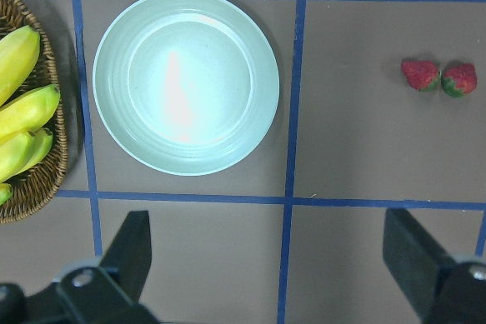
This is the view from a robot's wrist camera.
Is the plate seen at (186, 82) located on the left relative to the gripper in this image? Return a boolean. True
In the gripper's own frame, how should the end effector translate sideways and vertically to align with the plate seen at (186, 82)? Left: 7.5 cm, up: 2.6 cm
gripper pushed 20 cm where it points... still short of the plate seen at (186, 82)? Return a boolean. True
